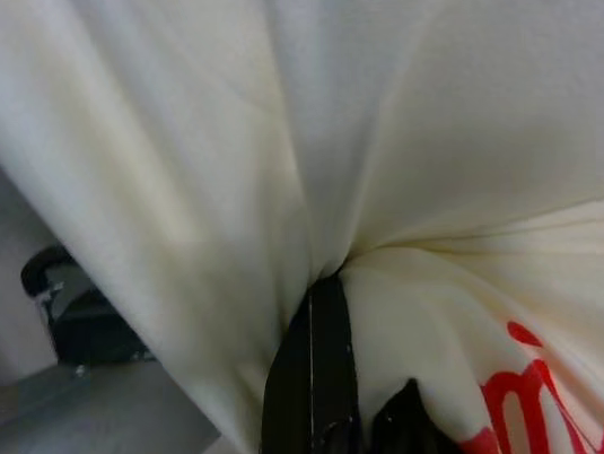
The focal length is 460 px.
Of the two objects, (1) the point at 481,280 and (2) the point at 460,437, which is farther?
(1) the point at 481,280

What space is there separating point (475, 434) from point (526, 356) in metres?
0.03

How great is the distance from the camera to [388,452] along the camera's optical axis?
0.214 ft

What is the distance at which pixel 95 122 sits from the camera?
0.238 ft

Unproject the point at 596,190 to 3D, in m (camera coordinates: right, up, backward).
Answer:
(0.057, 0.007, -0.089)

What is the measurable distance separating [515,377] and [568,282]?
0.03 metres

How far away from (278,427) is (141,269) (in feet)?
0.11

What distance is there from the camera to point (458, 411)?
64mm

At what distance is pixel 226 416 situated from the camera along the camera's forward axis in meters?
0.08

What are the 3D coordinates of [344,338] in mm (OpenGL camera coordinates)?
(7, -18, -75)

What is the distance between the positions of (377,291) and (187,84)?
0.05 metres

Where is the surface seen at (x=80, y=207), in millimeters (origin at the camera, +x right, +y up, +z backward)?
(-35, 3, -73)

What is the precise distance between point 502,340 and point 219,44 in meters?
0.07

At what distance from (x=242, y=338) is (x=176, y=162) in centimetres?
3.2

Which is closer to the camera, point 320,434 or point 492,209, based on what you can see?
point 320,434

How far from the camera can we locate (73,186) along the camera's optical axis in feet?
0.24

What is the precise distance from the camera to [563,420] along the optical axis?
0.08m

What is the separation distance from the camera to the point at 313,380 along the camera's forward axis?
0.229ft

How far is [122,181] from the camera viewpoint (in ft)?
0.24

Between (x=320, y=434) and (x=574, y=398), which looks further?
(x=574, y=398)

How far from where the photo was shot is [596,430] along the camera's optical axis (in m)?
0.09
